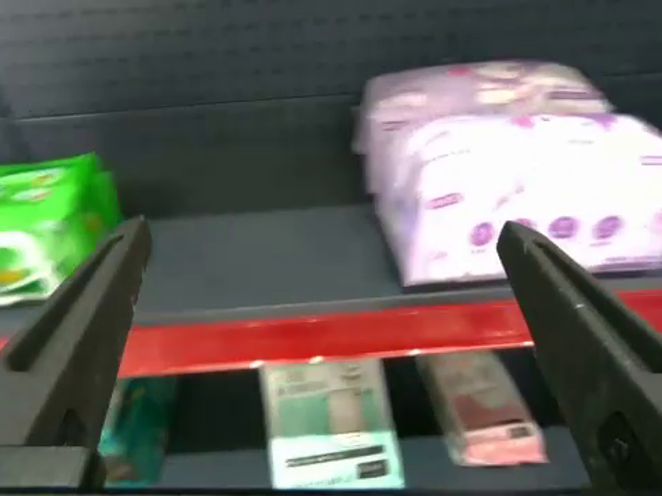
I'd like the distance from the camera to the spot at pixel (x=429, y=84). Measure in mm.
425
Where in the image do you see any purple packs, and how far from the camera (in mm)? Not visible? Then just say none.
(x=530, y=179), 324 mm
Of the shelf near (x=253, y=262) and the spot at pixel (x=84, y=170), which has the smaller depth? Not visible? Then just say none.
spot at pixel (x=84, y=170)
So how far away from us is the spot at pixel (x=375, y=90) in this picture (mm)?
468
